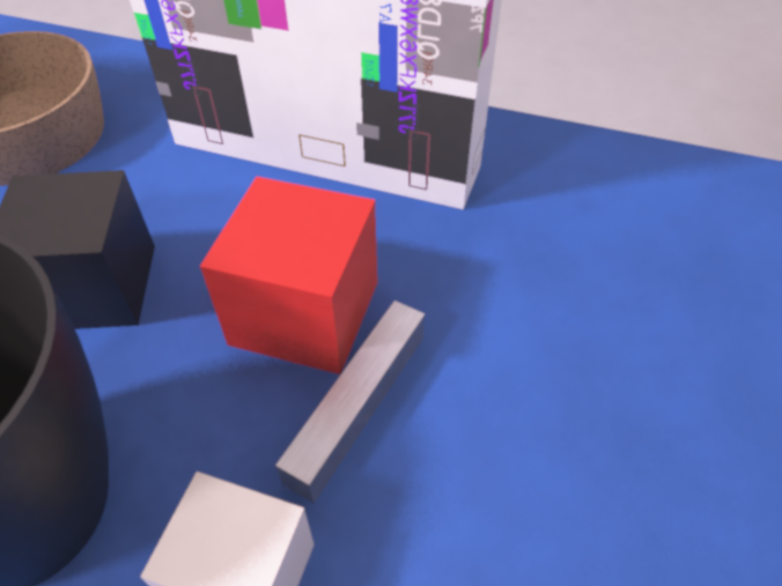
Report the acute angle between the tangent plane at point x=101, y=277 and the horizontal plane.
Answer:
90°.
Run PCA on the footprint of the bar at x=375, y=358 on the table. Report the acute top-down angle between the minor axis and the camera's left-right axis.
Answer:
30°.
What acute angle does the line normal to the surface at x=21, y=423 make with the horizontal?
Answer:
1°.
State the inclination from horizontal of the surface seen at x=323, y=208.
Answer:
0°.
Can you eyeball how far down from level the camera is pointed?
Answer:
51°.
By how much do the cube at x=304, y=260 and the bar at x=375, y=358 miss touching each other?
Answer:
7mm.
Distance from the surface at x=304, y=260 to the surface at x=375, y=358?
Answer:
47mm.
